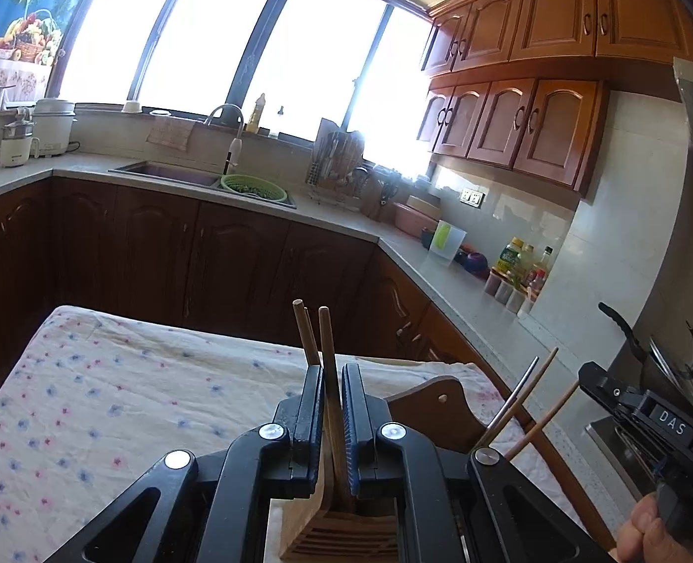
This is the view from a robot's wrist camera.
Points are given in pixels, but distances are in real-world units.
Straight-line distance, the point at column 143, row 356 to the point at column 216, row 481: fourteen inches.
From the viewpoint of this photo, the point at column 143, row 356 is thirteen inches away.
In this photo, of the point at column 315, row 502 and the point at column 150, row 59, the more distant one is the point at column 150, row 59.
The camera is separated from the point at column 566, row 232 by thirty-eight inches.
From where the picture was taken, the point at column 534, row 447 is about seventeen inches away.
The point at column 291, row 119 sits sixty-two inches from the camera.
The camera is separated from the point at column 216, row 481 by two inches.
